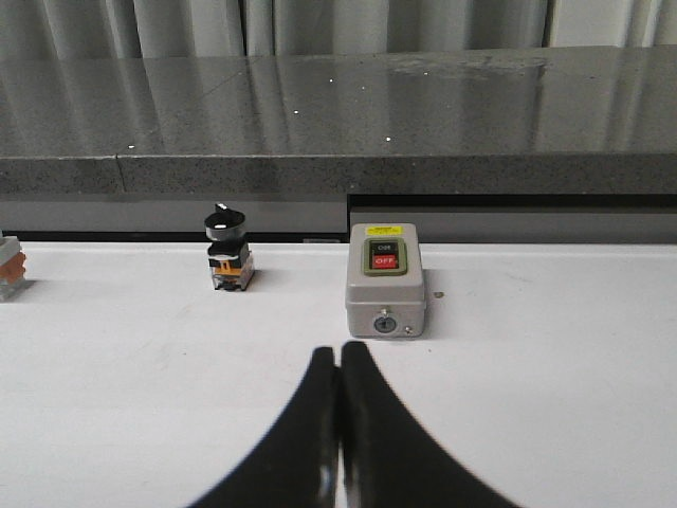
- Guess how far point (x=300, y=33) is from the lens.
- about 1.041 m
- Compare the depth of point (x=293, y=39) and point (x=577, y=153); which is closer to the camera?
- point (x=577, y=153)
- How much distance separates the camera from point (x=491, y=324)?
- about 0.402 m
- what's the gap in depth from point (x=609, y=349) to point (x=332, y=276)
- about 0.101 m
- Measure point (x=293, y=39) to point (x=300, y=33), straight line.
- about 0.020 m
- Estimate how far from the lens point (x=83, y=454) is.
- about 0.311 m
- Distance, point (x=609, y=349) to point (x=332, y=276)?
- about 0.225 m
